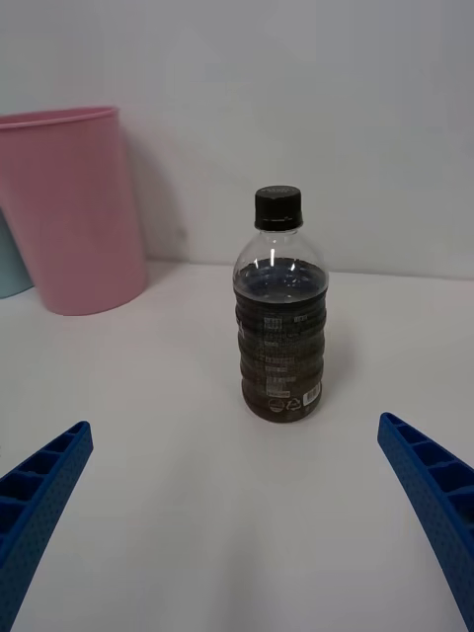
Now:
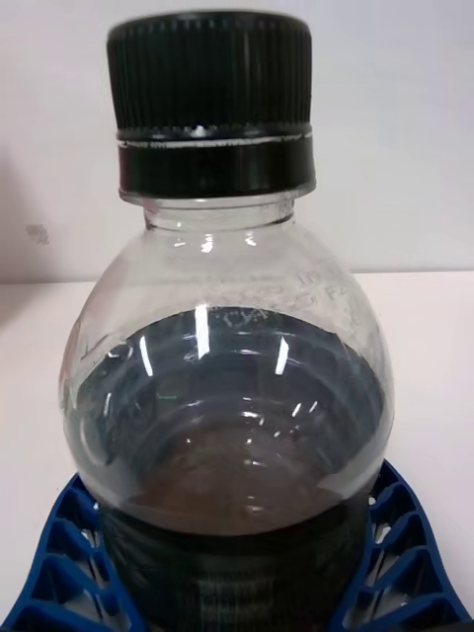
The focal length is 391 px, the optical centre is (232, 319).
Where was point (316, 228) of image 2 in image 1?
[349, 242]
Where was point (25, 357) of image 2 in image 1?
[168, 298]
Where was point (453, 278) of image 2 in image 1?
[442, 283]
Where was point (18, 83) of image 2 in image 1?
[185, 151]
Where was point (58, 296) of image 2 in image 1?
[186, 270]
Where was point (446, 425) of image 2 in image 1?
[392, 351]
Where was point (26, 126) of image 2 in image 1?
[185, 173]
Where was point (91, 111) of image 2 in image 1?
[221, 166]
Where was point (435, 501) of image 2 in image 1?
[369, 377]
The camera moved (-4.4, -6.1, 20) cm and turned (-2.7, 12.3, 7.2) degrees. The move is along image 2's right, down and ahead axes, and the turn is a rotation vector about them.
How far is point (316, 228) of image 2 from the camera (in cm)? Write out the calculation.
Match in image 1: (349, 242)
Lens distortion: small
Corrected for the turn = (349, 242) rotated by (2.7, -12.3, -7.2) degrees = (251, 217)
Disparity in x = 251 - 316 = -65 px
Pixels from centre = 251 - 232 = 19 px
Depth = (focal length * move right - pixels from centre * move ahead) / disparity = (391 * (-4.4) - 19 * 20) / (-65) = (-1720.4 - 380) / (-65) = -2100.4 / (-65) = 32.3 cm
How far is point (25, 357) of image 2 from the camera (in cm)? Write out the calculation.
Match in image 1: (168, 298)
Lens distortion: small
Corrected for the turn = (168, 298) rotated by (2.7, -12.3, -7.2) degrees = (74, 292)
Disparity in y = 292 - 357 = -65 px
Pixels from centre = 292 - 319 = -27 px
Depth = (focal length * move down - pixels from centre * move ahead) / disparity = (391 * (-6.1) - (-27) * 20) / (-65) = (-2385.1 - (-540)) / (-65) = -1845.1 / (-65) = 28.4 cm
